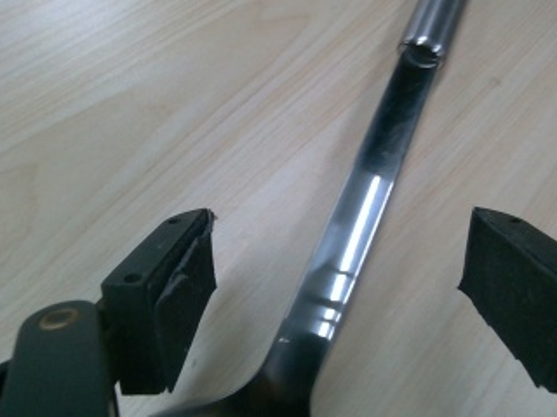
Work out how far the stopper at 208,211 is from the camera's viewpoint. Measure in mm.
not visible
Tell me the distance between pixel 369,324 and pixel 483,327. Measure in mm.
~40mm
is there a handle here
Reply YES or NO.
YES
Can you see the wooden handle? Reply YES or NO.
NO
